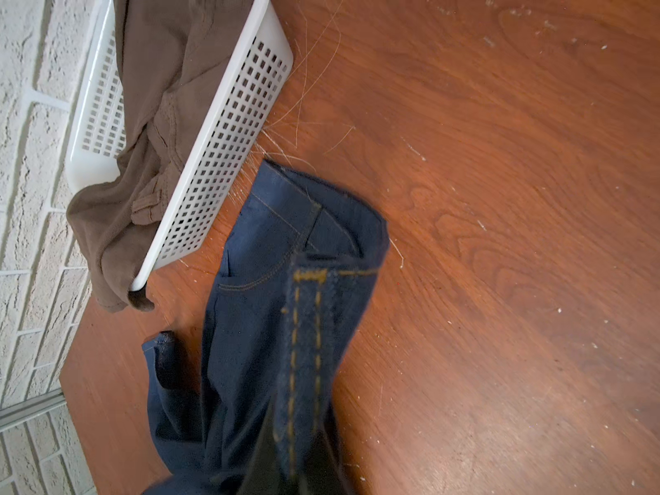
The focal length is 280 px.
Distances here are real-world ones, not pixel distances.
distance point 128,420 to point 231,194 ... 19.1 inches
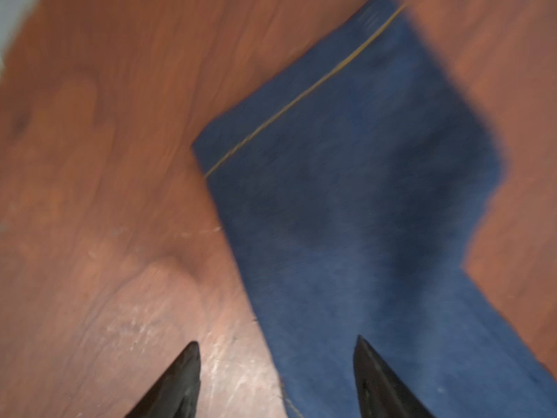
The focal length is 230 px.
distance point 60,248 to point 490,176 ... 9.1 inches
